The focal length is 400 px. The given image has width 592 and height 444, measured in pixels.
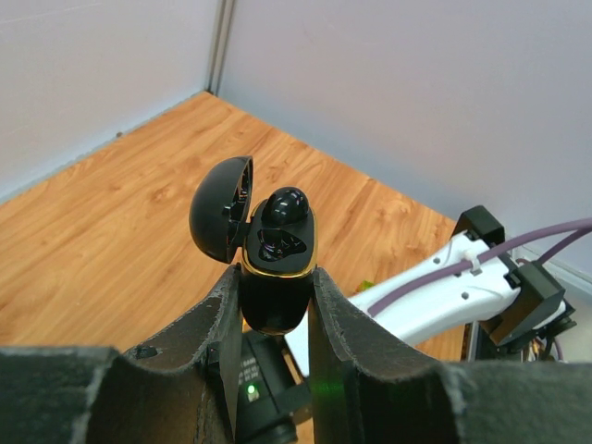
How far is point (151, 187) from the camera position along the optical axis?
0.68 meters

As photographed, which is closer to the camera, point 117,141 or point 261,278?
point 261,278

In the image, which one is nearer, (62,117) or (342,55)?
(62,117)

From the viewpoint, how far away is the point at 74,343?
464 millimetres

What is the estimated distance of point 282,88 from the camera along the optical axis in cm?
93.4

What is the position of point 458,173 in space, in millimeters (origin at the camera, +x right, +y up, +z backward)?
(350, 105, -877)

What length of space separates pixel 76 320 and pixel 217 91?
0.70 metres

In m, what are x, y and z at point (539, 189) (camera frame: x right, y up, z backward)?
(0.495, 0.067, -0.827)

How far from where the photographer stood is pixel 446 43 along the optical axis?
0.75m

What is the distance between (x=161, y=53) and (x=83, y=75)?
0.628ft

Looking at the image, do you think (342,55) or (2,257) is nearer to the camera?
(2,257)

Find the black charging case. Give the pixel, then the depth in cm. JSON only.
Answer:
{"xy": [277, 278], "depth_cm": 11.2}

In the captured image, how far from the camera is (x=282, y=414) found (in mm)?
263

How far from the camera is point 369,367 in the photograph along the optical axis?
6.7 cm

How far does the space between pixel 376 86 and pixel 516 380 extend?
0.88 metres

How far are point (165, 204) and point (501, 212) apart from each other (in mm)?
704

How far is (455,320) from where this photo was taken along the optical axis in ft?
1.04

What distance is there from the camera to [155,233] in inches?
24.27
